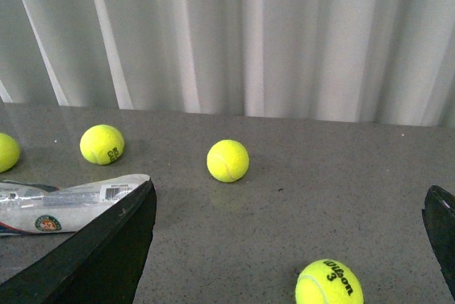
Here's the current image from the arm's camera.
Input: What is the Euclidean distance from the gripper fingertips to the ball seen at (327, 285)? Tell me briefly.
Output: My estimate: 25.5cm.
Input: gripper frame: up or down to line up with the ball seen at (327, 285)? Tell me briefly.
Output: Go down.
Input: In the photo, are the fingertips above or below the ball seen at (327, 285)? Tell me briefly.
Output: The fingertips appear above the ball seen at (327, 285) in the photo.
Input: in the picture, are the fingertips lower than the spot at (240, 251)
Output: No.
